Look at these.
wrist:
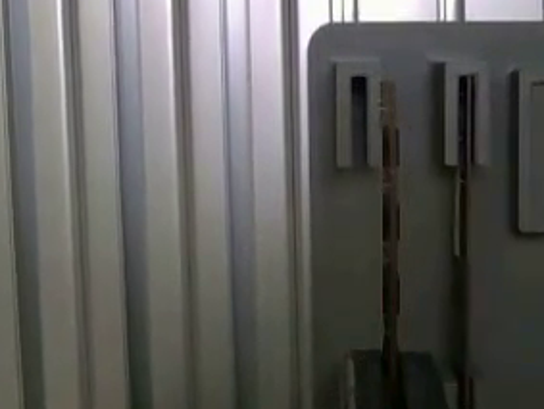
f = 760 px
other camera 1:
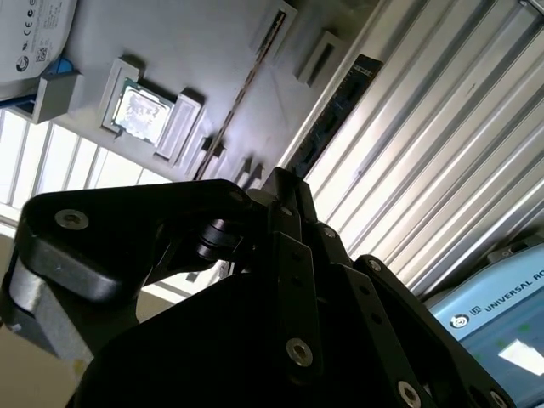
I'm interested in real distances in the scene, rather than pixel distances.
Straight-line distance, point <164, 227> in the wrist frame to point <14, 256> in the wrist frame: 5.6 centimetres.
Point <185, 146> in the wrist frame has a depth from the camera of 28.1 centimetres.
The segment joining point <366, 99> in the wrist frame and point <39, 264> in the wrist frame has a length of 13.5 centimetres.
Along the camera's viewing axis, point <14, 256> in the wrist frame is 29.1 centimetres out.
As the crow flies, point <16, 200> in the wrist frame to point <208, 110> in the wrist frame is 7.8 centimetres.
